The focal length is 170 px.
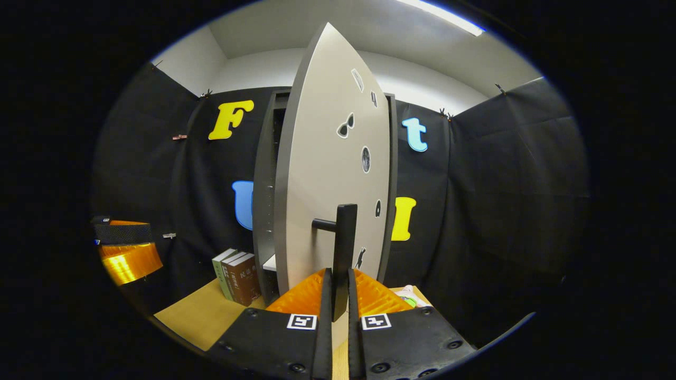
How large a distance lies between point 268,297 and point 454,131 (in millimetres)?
1498

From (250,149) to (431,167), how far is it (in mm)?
1068

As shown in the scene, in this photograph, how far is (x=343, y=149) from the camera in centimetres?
19.7

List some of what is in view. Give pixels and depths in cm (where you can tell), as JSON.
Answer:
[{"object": "door", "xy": [322, 174], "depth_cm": 16.3}, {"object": "table", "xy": [200, 316]}]

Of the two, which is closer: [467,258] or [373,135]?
[373,135]

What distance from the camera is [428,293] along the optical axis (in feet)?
2.994

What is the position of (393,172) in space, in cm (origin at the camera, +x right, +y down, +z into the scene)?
(14.1, -6.3, 41.6)

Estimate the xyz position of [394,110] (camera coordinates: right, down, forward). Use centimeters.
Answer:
(16.0, -27.5, 41.7)

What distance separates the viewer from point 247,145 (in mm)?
740

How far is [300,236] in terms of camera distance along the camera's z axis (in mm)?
137

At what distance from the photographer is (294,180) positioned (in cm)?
13.1

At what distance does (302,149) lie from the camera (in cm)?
13.6

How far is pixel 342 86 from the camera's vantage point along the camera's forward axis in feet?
0.604

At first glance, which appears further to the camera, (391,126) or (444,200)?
(444,200)

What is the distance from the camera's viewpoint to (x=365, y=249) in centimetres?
30.4

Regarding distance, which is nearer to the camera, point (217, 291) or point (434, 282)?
point (217, 291)

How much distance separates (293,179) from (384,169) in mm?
291

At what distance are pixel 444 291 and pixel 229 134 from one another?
170.2 centimetres
